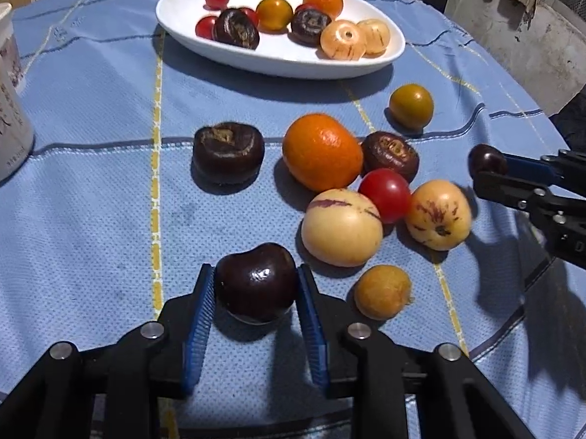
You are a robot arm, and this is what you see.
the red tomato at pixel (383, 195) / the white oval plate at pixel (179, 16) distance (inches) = 10.6
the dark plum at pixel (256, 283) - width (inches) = 1.2
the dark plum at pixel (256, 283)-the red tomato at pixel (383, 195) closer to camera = dark plum
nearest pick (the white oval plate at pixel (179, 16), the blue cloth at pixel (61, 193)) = blue cloth
